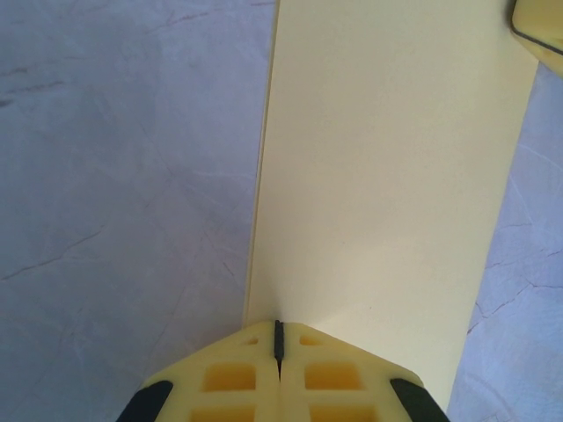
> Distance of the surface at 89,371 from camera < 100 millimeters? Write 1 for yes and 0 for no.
1
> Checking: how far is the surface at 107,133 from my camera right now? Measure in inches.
2.4 inches.
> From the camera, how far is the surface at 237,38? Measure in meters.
0.067 meters.
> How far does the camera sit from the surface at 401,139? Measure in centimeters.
9.6 centimeters.
